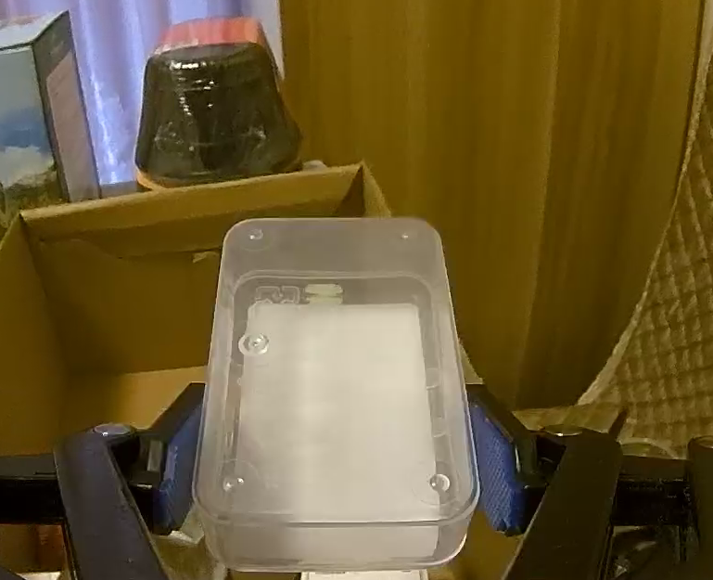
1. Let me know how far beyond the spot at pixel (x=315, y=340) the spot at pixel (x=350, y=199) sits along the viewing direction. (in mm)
272 mm.
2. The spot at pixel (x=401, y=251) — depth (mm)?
147 mm.
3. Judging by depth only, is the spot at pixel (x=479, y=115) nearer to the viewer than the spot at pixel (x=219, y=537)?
No.
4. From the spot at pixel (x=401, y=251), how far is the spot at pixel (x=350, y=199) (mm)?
261 mm.
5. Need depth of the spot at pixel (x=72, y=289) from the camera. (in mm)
403 mm.
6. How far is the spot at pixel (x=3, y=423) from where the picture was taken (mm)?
305 mm.
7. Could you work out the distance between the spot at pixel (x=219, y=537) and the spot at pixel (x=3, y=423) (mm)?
251 mm.
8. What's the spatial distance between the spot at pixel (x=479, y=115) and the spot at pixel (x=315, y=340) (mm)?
650 mm.
